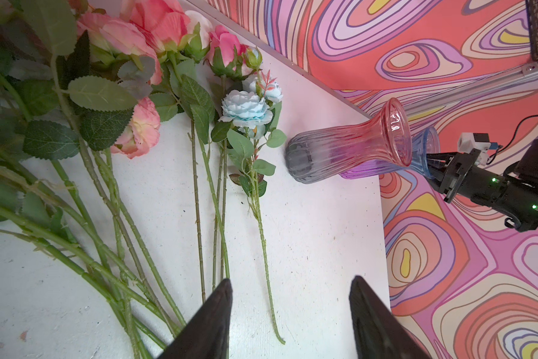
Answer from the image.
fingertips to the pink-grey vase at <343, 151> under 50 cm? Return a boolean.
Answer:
True
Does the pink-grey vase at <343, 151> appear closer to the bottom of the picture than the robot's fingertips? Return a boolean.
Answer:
False
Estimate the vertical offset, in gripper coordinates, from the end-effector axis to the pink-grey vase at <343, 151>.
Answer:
Down: 3.2 cm
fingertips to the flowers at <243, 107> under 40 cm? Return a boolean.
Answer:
True
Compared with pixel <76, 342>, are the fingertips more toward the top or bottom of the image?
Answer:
Top
